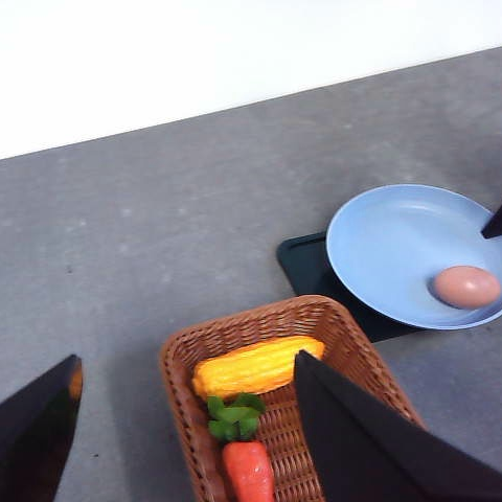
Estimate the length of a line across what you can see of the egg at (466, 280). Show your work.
Physical span ~ 4.9 cm
Edge pixels: (466, 266), (466, 307)
Span in pixels = 307 - 266 = 41 px
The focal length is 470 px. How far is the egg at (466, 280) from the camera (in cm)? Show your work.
Depth = focal length * physical span / span in pixels = 470 * 4.9 / 41 = 56.2 cm
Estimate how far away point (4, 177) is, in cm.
77.6
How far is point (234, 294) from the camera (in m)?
0.588
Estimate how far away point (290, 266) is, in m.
0.607
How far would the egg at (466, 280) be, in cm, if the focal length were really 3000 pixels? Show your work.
Depth = focal length * physical span / span in pixels = 3000 * 4.9 / 41 = 358.5 cm
